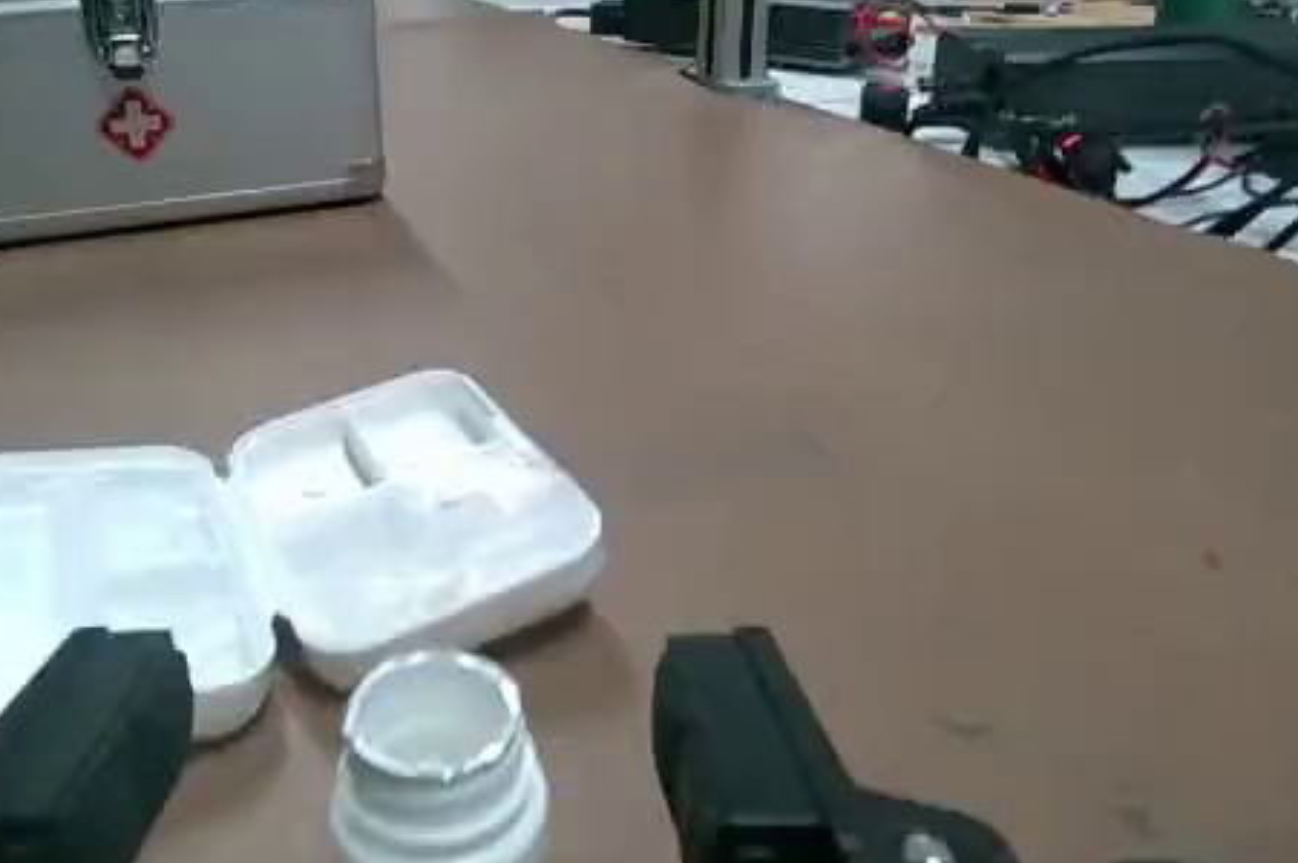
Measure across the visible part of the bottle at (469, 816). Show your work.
Actual size ~ 3.1 cm
Endpoints: (332, 816), (545, 816)
Size in the image = 545 - 332 = 213 px
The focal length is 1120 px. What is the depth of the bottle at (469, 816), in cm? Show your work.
Distance = focal length * actual size / size in the image = 1120 * 3.1 / 213 = 16.3 cm
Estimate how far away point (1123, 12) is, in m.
1.107
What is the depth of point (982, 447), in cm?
34.1
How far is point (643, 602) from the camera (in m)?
0.274
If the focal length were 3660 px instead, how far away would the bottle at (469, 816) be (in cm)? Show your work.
Distance = focal length * actual size / size in the image = 3660 * 3.1 / 213 = 53.3 cm
